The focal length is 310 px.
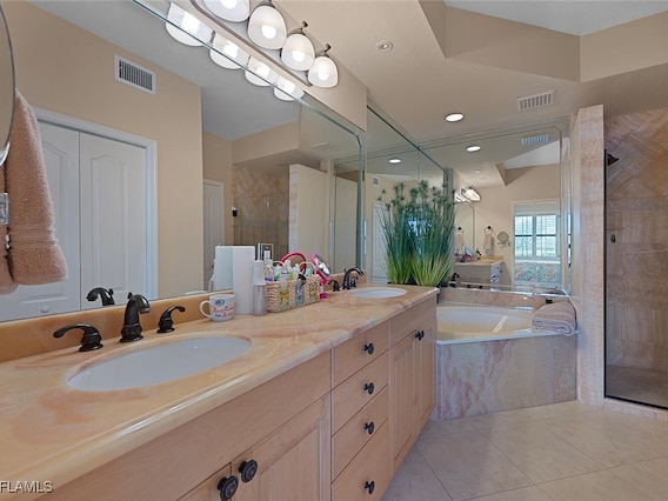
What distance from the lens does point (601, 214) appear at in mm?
2275

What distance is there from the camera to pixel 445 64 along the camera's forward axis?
1927 millimetres

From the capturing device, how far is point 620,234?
8.95 feet

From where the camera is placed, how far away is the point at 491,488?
1.51 meters

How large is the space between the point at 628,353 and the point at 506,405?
58.3 inches

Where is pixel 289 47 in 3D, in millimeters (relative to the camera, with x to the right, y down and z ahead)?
(-221, -1038, 1613)

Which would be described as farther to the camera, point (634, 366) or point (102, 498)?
point (634, 366)

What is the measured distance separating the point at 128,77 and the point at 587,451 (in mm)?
2864

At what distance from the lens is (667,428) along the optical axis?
1948mm

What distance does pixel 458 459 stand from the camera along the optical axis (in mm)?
1737

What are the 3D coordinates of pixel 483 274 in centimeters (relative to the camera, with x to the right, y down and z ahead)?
(165, 26, 336)

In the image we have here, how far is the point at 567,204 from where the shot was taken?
2709mm

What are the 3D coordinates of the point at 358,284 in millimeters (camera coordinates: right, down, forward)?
(177, 238, 2215)

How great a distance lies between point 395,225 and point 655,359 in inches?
99.7

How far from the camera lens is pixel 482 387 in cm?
222

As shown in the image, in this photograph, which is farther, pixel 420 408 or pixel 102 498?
pixel 420 408

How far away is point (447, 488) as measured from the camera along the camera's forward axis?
153 cm

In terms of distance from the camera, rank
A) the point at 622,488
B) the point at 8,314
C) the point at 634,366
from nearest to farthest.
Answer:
the point at 8,314 < the point at 622,488 < the point at 634,366

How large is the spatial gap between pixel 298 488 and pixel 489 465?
4.53ft

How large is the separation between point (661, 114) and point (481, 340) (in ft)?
7.96

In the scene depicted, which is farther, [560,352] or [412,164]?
[412,164]

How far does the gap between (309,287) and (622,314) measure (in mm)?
3022

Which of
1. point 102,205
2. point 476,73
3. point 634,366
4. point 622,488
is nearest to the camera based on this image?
point 102,205
